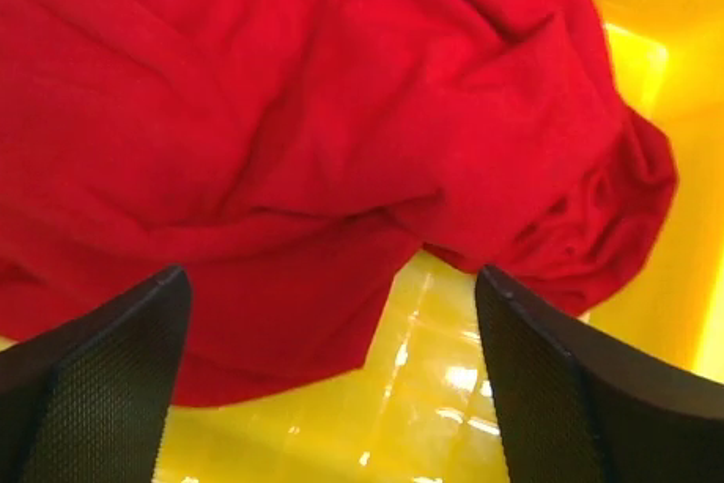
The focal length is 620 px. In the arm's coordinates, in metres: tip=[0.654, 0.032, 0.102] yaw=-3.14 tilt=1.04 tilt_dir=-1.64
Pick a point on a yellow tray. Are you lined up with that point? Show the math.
Yellow tray: at (362, 469)
Spot straight below the gripper: (319, 282)
Error right in the picture ≈ 0.017 m
Error up in the picture ≈ -0.063 m
Picture right, in the arm's axes = (cos(yaw), sin(yaw)) = (cos(-3.14), sin(-3.14)) = (-1.000, -0.002)
Picture up, in the arm's axes = (-sin(yaw), cos(yaw)) = (0.002, -1.000)
Move = error right × picture right + error up × picture up = 0.017 × (-1.000, -0.002) + (-0.063) × (0.002, -1.000) = (-0.017, 0.063) m
Target = tip + move = (0.654, 0.032) + (-0.017, 0.063) = (0.637, 0.095) m
Length of the move = √((-0.017)² + 0.063²) = 0.065 m
Lined up (within 0.02 m)? 0.065 ≥ 0.02, so no
